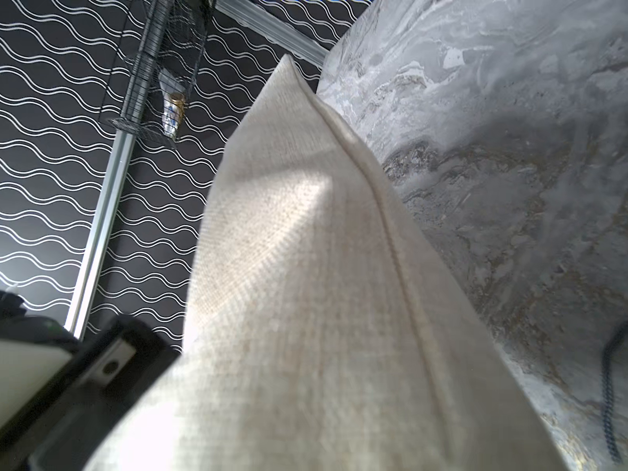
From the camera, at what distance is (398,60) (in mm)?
368

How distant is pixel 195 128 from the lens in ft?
2.19

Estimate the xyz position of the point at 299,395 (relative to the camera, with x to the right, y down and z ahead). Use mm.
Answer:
(-3, 33, 59)

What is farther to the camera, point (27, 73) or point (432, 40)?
point (27, 73)

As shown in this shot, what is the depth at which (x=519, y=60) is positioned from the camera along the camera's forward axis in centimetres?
20.8

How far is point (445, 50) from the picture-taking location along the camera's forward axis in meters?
0.29

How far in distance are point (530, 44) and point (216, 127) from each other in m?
0.65

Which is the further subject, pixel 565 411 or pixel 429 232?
pixel 429 232

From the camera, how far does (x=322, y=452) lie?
0.181 feet

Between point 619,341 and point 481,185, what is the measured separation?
4.94 inches

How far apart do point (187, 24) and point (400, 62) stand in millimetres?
551

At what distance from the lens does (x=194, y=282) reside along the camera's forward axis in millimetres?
96

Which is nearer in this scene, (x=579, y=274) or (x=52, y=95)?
(x=579, y=274)

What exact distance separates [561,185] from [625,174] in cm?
2.9

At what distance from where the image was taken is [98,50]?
577 millimetres

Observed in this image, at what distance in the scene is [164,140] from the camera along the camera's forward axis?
0.65 metres

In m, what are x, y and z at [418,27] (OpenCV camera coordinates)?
(0.140, -0.261, 0.344)
